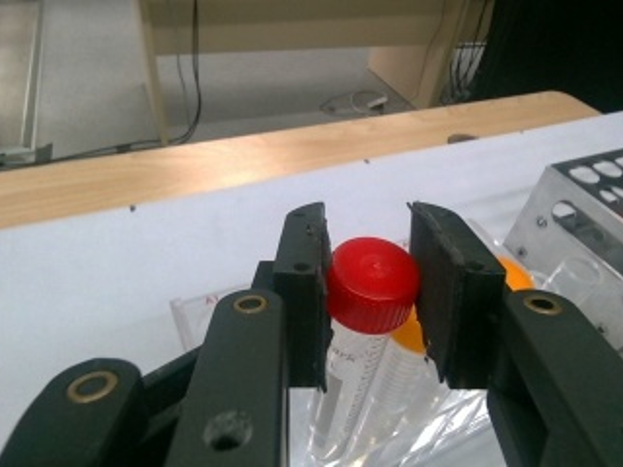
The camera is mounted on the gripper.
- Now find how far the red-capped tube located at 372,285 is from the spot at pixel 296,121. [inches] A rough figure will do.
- 71 inches
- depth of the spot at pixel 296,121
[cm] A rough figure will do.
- 183 centimeters
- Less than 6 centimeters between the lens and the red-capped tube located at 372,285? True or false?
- false
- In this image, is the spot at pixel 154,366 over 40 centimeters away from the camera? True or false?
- false
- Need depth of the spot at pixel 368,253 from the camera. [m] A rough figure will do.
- 0.11 meters
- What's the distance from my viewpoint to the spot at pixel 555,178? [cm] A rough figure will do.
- 26 centimeters
